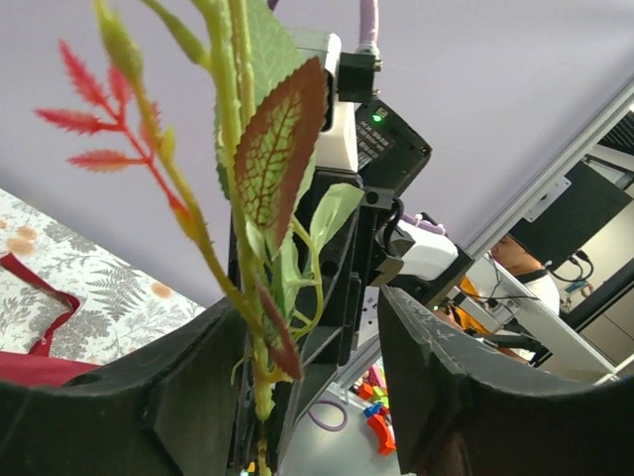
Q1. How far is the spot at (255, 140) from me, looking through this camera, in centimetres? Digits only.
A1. 8.0

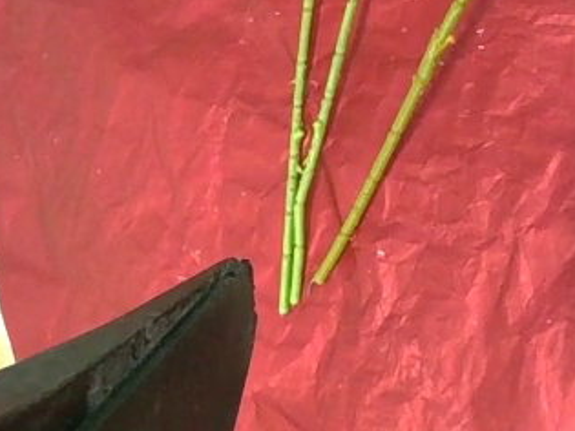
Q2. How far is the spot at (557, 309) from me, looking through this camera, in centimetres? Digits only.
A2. 32.0

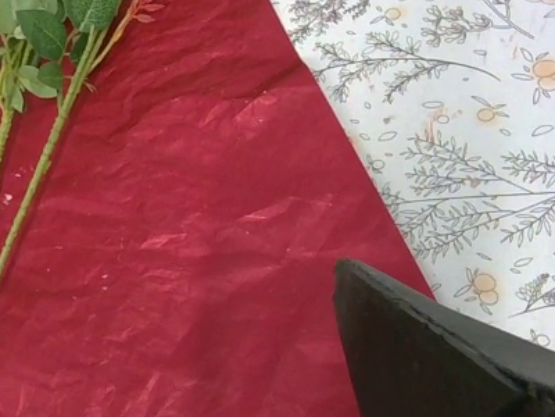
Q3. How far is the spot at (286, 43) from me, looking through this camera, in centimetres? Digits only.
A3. 40.2

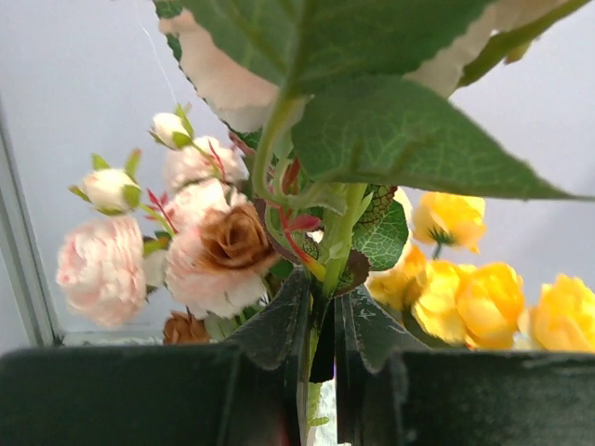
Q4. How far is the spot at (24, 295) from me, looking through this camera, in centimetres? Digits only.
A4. 62.0

